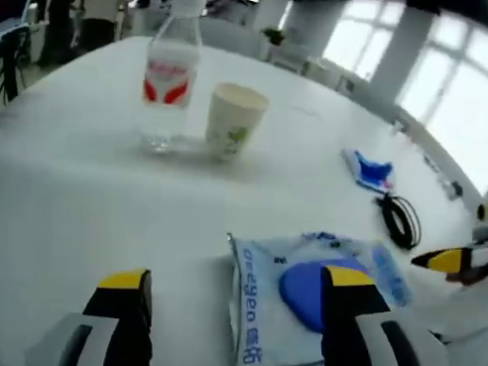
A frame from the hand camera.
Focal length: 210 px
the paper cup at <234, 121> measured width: 5.3 cm
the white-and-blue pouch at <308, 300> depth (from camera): 14.9 cm
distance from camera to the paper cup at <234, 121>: 21.8 cm
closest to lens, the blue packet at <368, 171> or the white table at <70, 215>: the white table
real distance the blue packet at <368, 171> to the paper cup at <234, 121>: 31.2 cm
